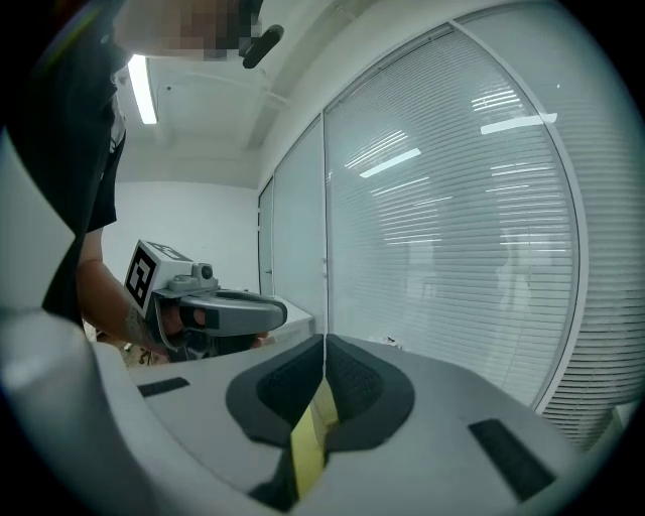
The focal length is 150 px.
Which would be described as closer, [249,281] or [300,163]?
[300,163]

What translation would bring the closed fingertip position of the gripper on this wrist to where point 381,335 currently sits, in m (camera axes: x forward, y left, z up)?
(0.550, -0.278, -0.307)

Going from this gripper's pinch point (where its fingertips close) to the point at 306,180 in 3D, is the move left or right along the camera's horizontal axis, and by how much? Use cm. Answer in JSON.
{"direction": "left", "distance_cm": 13.4}

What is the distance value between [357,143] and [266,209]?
1.753 meters

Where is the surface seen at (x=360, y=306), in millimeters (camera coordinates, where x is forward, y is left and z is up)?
(763, -187, -247)

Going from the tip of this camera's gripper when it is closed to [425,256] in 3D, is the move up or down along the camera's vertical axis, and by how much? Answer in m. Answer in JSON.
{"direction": "up", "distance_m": 0.064}

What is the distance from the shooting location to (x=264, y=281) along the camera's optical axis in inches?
90.22

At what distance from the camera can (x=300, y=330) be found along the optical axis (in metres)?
1.051

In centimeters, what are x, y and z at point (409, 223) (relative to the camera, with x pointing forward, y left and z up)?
(54.3, -33.3, 14.2)

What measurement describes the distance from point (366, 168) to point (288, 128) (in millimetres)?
1518

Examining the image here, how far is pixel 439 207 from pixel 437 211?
0.016m

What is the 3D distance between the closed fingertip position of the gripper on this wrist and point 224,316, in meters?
0.083

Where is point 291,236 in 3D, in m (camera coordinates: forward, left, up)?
(1.378, 0.300, 0.213)

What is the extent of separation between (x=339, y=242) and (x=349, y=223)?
0.131 meters

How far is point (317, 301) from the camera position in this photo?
104.7cm

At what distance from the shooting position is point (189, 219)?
1.948 m

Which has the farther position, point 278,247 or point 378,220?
point 278,247

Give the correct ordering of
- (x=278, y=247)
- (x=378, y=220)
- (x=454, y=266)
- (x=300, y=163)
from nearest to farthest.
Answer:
(x=454, y=266)
(x=378, y=220)
(x=300, y=163)
(x=278, y=247)

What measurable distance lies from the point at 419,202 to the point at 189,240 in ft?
9.527

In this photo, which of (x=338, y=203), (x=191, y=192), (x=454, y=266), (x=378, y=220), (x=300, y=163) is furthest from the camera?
(x=191, y=192)

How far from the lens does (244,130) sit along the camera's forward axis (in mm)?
1976

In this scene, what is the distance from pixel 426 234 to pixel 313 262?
74.8 cm

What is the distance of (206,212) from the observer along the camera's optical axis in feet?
6.880

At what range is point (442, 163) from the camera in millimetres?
411

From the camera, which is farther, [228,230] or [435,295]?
[228,230]

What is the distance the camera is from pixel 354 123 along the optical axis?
73.0cm

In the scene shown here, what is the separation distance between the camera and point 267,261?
81.41 inches
